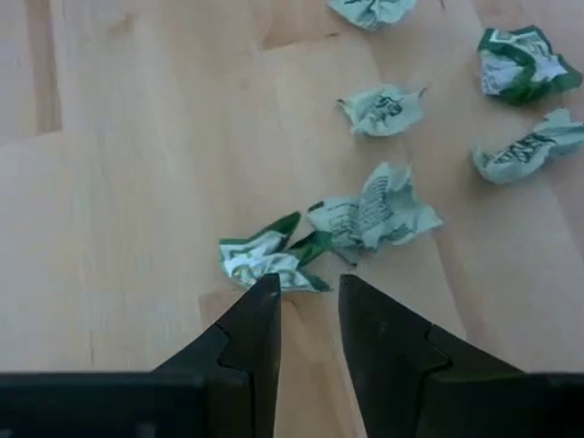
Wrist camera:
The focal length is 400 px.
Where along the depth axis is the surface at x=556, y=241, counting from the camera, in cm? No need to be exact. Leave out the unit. 14
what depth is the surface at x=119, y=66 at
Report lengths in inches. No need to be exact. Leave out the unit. 6
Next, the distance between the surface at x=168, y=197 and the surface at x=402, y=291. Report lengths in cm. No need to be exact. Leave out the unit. 9
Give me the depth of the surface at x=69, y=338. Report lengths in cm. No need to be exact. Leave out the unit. 14
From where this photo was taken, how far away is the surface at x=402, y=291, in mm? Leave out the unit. 138
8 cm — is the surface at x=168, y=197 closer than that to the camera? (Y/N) N.
